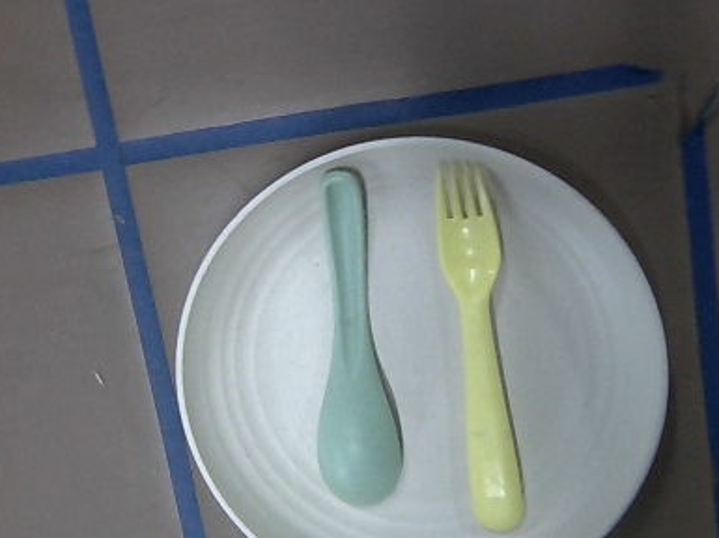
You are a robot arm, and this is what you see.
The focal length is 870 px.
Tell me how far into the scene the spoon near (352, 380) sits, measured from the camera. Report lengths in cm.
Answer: 38.2 cm
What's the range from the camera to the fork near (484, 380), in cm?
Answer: 37.1 cm
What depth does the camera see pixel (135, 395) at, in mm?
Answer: 407 mm
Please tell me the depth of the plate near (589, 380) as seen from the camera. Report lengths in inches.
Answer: 15.0 in
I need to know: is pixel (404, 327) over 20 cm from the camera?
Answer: yes
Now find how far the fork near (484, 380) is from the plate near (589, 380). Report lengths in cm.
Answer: 4.9 cm
